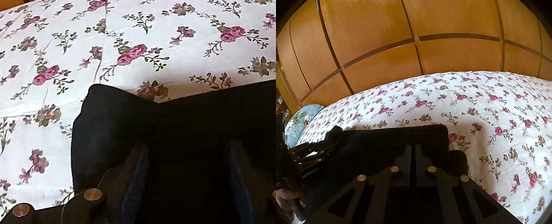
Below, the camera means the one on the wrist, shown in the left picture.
Input: Which is nearer to us in this shot, the point at [92, 69] or the point at [53, 164]?
Output: The point at [53, 164].
Input: depth from camera for the point at [220, 43]
Use m.
Output: Approximately 0.215 meters.
Input: Depth estimate for the floral bedsheet at [152, 27], please. Use m.
Output: Maybe 0.247 meters.
Input: Which of the point at [51, 130] or the point at [194, 135] is the shorter distance from the camera?
Output: The closer one is the point at [194, 135].
Input: In this picture, how far from the camera is the point at [199, 64], in m?
Output: Roughly 0.205 meters.
Input: What's the distance to the point at [132, 125] from the camera position, in m?
Output: The depth is 0.150 meters.
